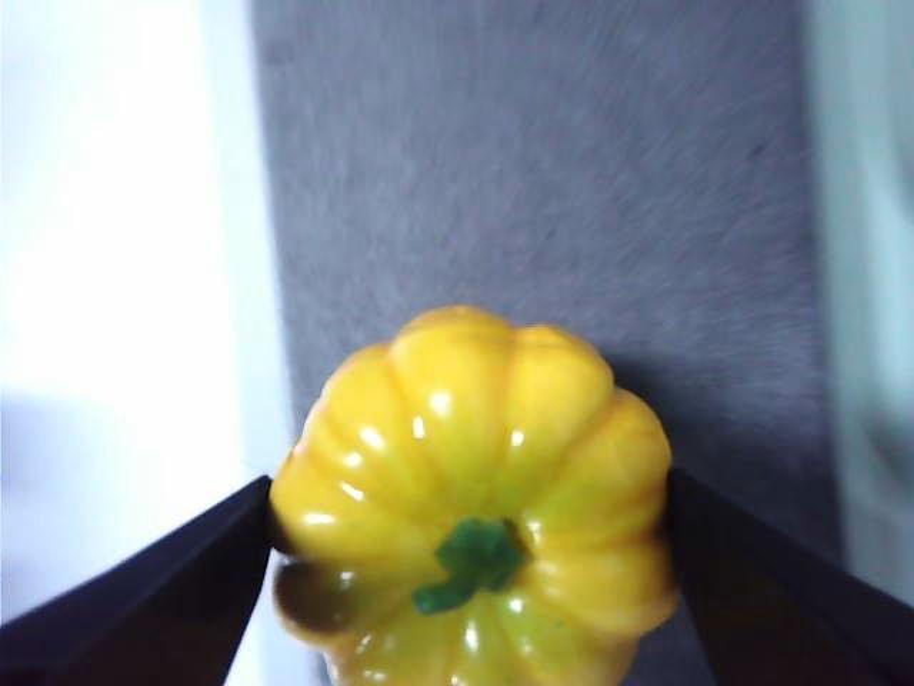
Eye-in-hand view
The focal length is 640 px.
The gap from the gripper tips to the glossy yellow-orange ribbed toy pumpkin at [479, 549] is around 17 mm.
